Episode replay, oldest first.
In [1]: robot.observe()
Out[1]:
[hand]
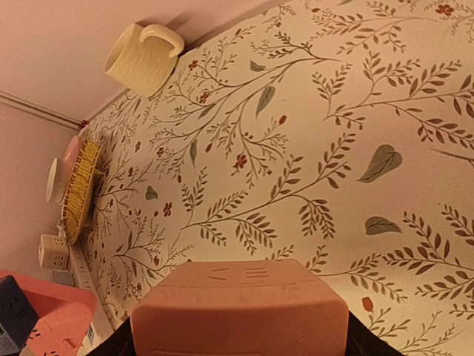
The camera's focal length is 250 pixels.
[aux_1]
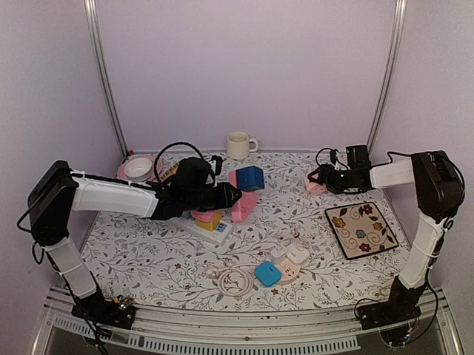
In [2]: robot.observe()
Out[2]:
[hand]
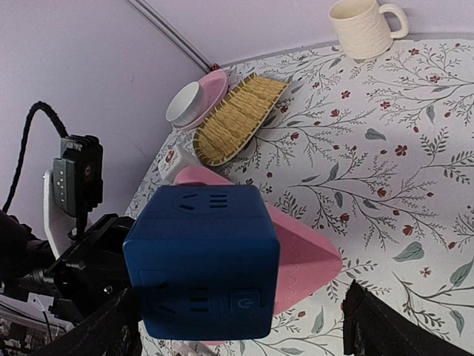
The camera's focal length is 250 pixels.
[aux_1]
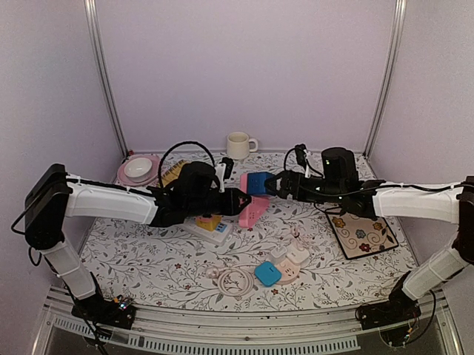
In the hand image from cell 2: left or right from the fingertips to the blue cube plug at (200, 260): Left.
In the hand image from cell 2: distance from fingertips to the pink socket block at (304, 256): 7.5 cm.
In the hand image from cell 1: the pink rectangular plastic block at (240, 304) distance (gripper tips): 4.2 cm.
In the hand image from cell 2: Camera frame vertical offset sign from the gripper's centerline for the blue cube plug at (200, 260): Up.
